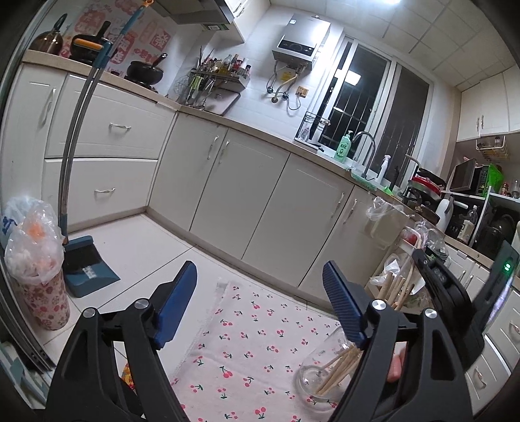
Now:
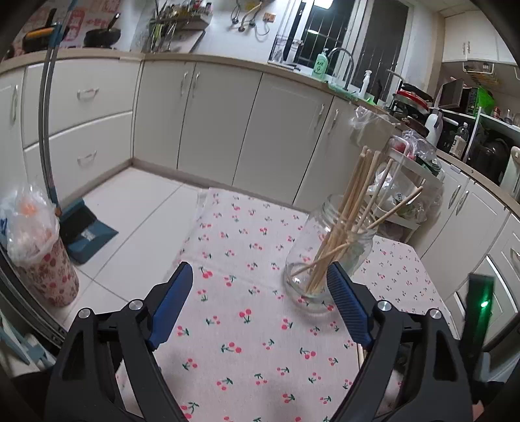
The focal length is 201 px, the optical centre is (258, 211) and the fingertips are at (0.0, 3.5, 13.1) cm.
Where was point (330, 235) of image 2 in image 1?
[345, 352]
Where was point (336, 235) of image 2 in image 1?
[351, 353]
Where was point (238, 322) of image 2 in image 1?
[254, 417]
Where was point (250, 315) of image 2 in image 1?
[264, 412]
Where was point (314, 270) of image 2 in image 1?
[324, 373]
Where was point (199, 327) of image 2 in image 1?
[217, 419]
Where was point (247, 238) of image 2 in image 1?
[265, 339]
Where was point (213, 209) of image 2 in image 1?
[233, 304]
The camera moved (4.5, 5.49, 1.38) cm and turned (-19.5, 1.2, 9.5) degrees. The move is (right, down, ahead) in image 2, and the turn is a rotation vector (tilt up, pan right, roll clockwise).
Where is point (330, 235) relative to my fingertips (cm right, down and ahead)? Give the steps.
Match in image 1: (345, 352)
Lens distortion: too large to triangulate
Estimated depth ≈ 19.5 cm
Right of the camera ≈ 7.3 cm
Down from the camera ≈ 2.5 cm
From the fingertips = (right, down, depth) - fingertips = (7.3, 2.5, 19.5) - (0.0, 3.5, 13.1) = (7.3, -1.0, 6.4) cm
Is that point where the fingertips would close? no
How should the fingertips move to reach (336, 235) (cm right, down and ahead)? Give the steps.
Match in image 1: (351, 353)
Lens distortion: too large to triangulate
Estimated depth ≈ 19.0 cm
Right of the camera ≈ 7.8 cm
Down from the camera ≈ 2.5 cm
From the fingertips = (right, down, depth) - fingertips = (7.8, 2.5, 19.0) - (0.0, 3.5, 13.1) = (7.8, -1.0, 5.9) cm
Is that point where the fingertips would close? no
